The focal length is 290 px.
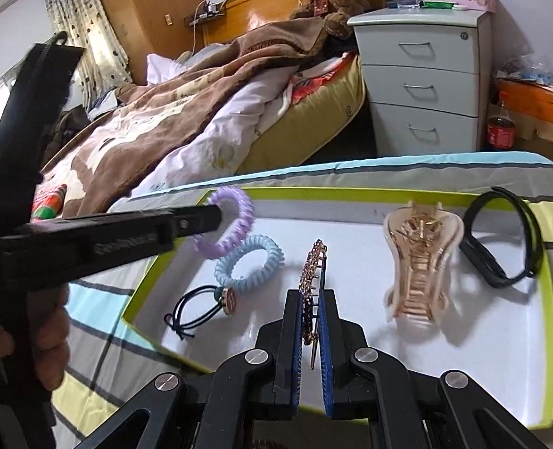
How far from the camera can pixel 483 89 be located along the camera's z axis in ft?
2.150

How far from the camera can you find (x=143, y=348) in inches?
8.18

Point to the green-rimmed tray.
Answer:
(551,325)

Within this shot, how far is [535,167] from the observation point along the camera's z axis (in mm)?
197

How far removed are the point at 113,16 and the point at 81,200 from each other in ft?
7.025

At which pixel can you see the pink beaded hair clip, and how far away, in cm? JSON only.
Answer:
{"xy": [313, 273], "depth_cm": 13.0}

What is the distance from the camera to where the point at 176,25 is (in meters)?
1.659

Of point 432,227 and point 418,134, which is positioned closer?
point 432,227

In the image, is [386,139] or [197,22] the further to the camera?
[197,22]

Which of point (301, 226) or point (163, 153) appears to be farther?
point (163, 153)

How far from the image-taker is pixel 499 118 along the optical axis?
0.693 m

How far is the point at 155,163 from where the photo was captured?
60.7cm

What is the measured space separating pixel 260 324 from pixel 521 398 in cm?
17.5

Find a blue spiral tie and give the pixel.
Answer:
[249, 262]

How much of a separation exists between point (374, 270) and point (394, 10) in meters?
0.973

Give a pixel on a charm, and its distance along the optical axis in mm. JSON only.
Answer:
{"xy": [201, 311], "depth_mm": 215}

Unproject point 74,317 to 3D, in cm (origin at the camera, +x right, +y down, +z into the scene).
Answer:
(-23.7, 10.5, 26.4)

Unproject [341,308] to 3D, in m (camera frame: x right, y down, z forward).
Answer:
(0.041, 0.055, 0.180)

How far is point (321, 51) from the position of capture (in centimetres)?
88.1

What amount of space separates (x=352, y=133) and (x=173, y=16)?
5.388 feet

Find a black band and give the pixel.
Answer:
(500,240)

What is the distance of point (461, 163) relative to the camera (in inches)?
9.27
